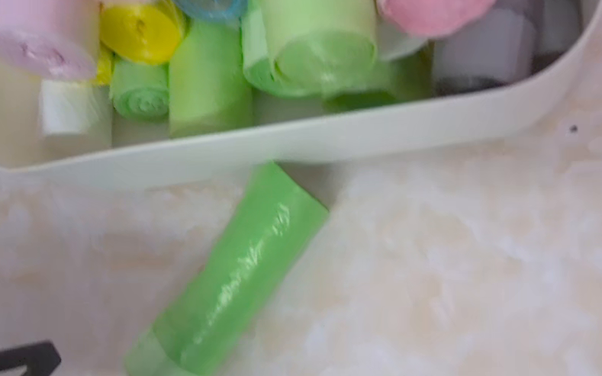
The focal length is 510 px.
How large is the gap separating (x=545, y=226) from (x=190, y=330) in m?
0.21

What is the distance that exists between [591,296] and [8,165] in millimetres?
342

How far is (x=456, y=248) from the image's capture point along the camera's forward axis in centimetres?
28.4

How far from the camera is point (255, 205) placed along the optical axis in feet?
0.98

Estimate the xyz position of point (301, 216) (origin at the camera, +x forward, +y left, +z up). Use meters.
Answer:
(0.289, -0.002, -0.016)

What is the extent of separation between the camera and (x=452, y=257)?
11.16 inches

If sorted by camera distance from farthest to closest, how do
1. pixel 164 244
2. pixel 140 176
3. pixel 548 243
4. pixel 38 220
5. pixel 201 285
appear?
pixel 38 220 → pixel 164 244 → pixel 140 176 → pixel 201 285 → pixel 548 243

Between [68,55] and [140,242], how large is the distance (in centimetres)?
12.5

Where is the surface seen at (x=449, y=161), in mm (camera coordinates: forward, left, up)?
(298, -89, 14)

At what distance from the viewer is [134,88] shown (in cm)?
34.6

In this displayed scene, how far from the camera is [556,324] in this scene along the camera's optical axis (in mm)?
252

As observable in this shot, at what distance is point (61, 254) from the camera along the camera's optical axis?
0.40 meters

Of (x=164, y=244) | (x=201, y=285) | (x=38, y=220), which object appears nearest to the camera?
(x=201, y=285)

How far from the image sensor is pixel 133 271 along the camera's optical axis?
14.67 inches

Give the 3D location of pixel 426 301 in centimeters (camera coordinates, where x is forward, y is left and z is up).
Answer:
(28.4, -7.3, -6.2)

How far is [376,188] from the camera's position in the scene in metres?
0.31

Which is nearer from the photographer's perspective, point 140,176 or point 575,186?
point 575,186

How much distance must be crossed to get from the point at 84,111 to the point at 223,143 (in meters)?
0.14

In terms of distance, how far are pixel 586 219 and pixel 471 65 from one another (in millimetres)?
108

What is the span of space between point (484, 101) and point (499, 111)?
18 millimetres

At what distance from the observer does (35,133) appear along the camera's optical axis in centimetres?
37.3

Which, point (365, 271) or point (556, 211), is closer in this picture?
point (556, 211)
